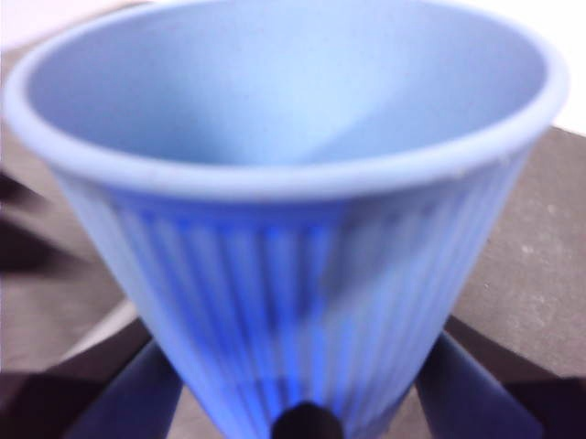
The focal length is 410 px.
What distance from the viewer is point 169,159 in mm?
102

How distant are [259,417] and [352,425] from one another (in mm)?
19

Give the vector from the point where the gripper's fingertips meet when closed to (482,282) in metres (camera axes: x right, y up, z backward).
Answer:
(0.183, -0.039, -0.283)

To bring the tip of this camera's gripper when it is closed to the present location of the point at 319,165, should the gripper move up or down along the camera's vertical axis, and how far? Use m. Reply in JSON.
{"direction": "up", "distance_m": 0.041}

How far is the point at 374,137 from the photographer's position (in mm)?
108

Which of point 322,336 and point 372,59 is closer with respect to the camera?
point 322,336

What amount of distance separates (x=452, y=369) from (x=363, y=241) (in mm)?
54

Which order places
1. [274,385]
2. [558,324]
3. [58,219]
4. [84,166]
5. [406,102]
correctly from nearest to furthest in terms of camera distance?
[84,166] < [274,385] < [406,102] < [558,324] < [58,219]

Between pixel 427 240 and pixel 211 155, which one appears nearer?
pixel 427 240

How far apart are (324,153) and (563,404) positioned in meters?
0.080

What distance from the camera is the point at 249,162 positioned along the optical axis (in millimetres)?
117

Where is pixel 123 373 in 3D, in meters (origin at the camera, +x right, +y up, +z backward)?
(-0.032, -0.028, -0.075)

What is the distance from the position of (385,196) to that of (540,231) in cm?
49.9

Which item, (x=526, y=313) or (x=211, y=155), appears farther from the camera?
(x=526, y=313)

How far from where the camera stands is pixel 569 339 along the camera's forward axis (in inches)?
14.90

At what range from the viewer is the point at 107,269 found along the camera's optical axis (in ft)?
1.304

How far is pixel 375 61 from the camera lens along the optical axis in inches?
3.99

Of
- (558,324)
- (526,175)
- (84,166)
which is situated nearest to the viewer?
(84,166)

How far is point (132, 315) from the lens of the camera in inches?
13.95

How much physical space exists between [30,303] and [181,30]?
36.3 centimetres

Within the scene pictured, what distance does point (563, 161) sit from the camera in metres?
0.566

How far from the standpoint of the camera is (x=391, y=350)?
72 mm

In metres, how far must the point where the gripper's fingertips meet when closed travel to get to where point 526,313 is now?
0.345

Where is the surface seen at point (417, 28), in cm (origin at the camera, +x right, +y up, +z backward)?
(2.6, 4.2, -9.3)

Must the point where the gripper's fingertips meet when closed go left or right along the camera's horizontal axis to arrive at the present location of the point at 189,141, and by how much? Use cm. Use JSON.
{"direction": "left", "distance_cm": 2.8}

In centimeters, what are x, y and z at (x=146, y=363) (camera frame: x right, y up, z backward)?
(-3.2, -3.0, -8.5)

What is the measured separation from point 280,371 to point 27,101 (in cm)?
5.8
